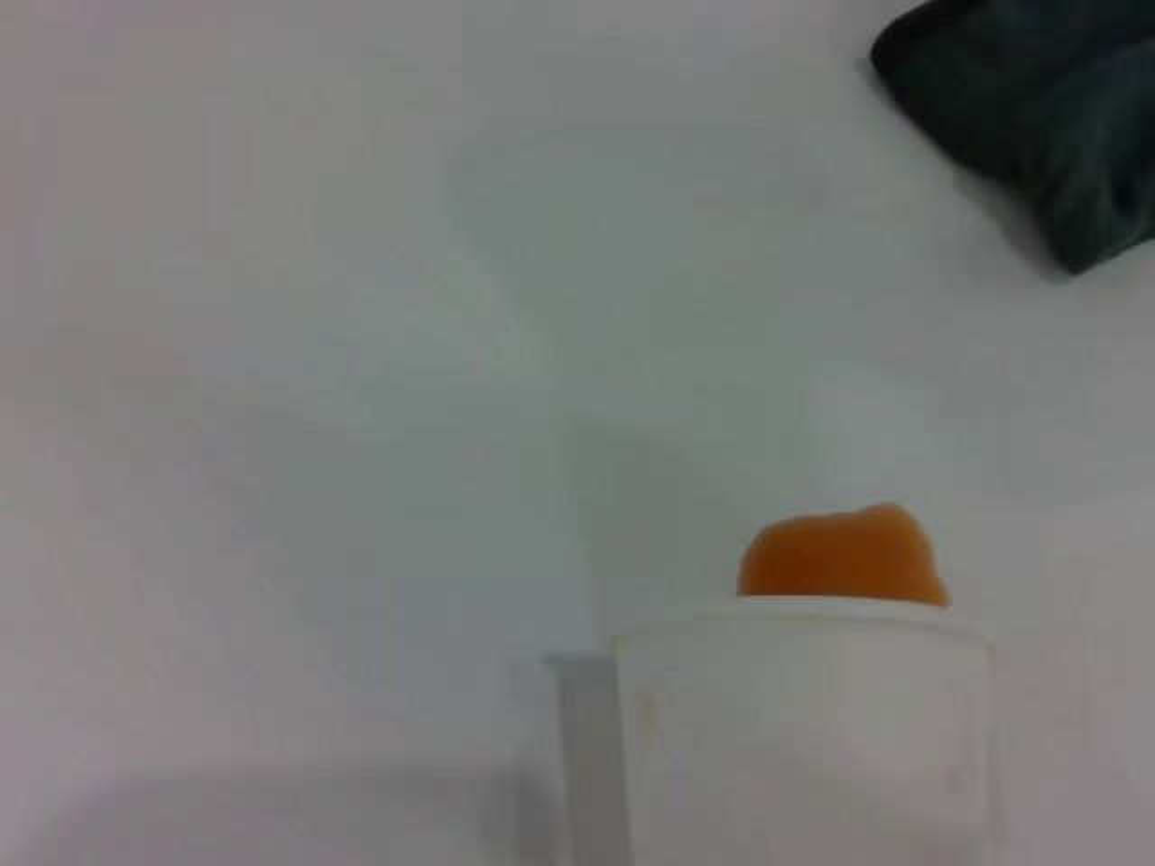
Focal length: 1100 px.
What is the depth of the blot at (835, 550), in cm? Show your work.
Actual size: about 4.3 cm
Edge pixels: (749, 546), (933, 555)
Apparent size = sqrt((933 - 749)^2 + (555 - 546)^2) = 184 px
Distance = focal length * actual size / apparent size = 1100 * 4.3 / 184 = 25.7 cm
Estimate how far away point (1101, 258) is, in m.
0.293
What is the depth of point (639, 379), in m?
0.281
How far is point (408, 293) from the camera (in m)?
0.289
